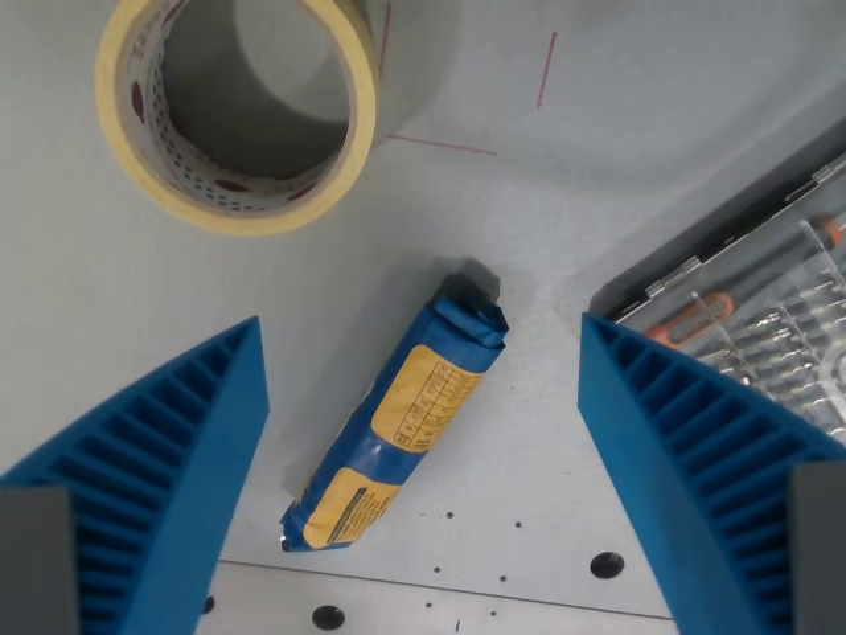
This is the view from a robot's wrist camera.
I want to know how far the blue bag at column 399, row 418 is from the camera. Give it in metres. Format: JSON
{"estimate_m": 0.350}
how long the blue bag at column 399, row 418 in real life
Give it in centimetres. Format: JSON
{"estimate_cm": 15.0}
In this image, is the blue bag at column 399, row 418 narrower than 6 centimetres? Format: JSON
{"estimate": true}
